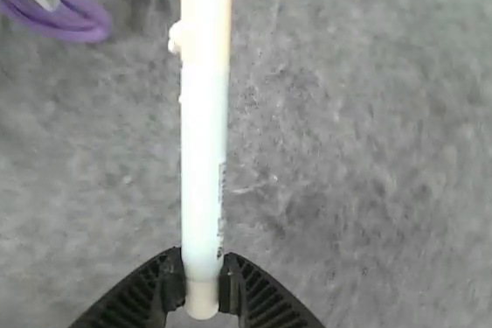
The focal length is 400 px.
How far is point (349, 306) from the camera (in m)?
0.248
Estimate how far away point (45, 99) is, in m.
0.205
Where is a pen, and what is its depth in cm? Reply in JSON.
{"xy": [204, 129], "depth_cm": 10.6}
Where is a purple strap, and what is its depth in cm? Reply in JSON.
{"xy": [58, 13], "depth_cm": 19.7}
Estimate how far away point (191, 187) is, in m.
0.114
